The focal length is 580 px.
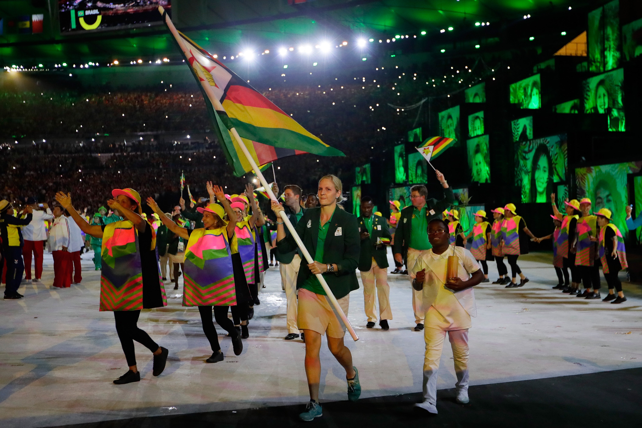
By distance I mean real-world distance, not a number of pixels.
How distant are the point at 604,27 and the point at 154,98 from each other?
95.7 feet

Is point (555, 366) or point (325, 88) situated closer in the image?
point (555, 366)

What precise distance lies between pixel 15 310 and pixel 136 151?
99.1ft

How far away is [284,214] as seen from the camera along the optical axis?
13.0 feet

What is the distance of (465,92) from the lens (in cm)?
3033

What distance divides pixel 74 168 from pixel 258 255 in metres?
32.5

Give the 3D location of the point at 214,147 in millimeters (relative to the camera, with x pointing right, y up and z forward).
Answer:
(-6976, 4367, 37844)

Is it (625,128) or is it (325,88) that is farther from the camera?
(325,88)

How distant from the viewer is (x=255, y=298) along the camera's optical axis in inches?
352

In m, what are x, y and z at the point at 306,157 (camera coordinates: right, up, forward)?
(-0.88, 3.40, 34.56)

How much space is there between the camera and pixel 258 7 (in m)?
30.3

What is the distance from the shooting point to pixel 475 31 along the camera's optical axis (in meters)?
31.9

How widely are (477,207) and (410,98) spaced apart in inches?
674

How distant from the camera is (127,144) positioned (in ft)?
128

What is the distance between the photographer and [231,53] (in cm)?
3525

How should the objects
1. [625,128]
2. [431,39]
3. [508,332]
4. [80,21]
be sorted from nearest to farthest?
[508,332]
[625,128]
[80,21]
[431,39]

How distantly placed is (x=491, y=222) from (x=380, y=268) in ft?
49.2

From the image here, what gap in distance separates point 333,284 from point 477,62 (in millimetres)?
31976

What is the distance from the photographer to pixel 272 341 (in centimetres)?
675

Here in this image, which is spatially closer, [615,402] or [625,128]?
[615,402]

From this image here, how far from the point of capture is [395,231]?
751 centimetres

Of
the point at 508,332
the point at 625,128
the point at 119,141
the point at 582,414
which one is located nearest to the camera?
the point at 582,414

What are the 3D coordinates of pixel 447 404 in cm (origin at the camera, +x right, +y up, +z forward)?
(94, -142, 430)
